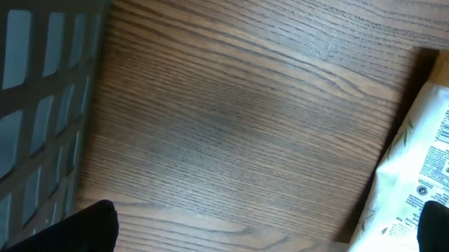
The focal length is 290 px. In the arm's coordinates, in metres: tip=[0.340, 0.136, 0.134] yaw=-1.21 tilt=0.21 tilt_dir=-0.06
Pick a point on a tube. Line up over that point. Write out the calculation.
Tube: pixel (426, 169)
Going straight down, the gripper lands at: (247, 110)
Error right in the image ≈ 0.147 m
Error up in the image ≈ -0.046 m
Image right, in the arm's axes = (cos(yaw), sin(yaw)) = (cos(-1.21), sin(-1.21)) = (0.353, -0.936)
Image up, in the arm's axes = (-sin(yaw), cos(yaw)) = (0.936, 0.353)
Move = error right × image right + error up × image up = 0.147 × (0.353, -0.936) + (-0.046) × (0.936, 0.353) = (0.009, -0.154) m
Target = tip + move = (0.340, 0.136) + (0.009, -0.154) = (0.349, -0.018) m
Length of the move = √(0.009² + (-0.154)²) = 0.154 m
Lined up to begin with (within 0.02 m)? 0.154 ≥ 0.02, so no
